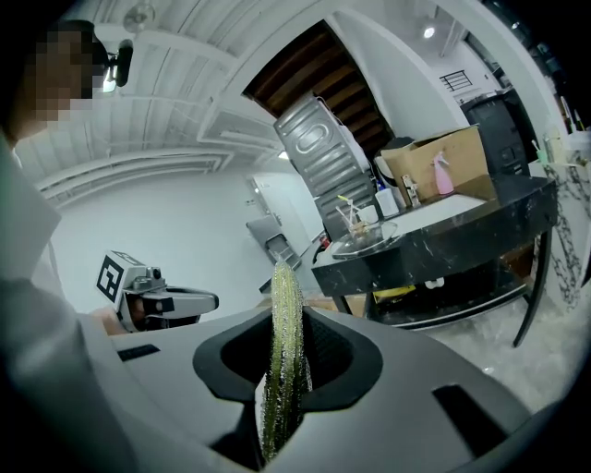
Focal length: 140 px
[request] Tell me the distance from the viewpoint to the lid at pixel (x=365, y=241). Use feet. Return JSON.
[reply] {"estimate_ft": 1.7}
[request] Tell me which of the surface at (x=256, y=260) and the surface at (x=192, y=122) sits nearer to the lens. Return JSON.
[reply] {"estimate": "surface at (x=192, y=122)"}
[request] Tell me how far it is between the surface at (x=327, y=301) and the lid at pixel (x=365, y=241). Use feet. Return JSON.
[reply] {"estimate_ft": 3.0}
